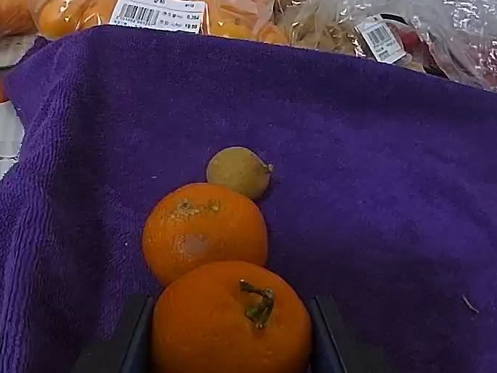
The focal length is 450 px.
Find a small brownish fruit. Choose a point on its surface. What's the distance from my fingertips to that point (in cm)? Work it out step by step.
Where the fingertips would meet: at (229, 308), depth ≈ 13.1 cm
Small brownish fruit: at (239, 173), depth ≈ 17.5 cm
Ahead = object depth - fingertip depth = 17.5 - 13.1 = 4.4 cm
Right of the fingertips ≈ 0.4 cm
Down from the fingertips ≈ -4.2 cm
Total distance = sqrt(ahead^2 + right^2 + down^2) = sqrt(4.4^2 + 0.4^2 + (-4.2)^2) = 6.1 cm
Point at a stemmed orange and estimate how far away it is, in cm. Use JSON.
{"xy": [231, 336], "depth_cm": 9.8}
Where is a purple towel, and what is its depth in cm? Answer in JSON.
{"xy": [384, 153], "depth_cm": 24.1}
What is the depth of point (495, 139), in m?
0.271
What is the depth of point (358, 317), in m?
0.160
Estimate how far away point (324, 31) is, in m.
0.283
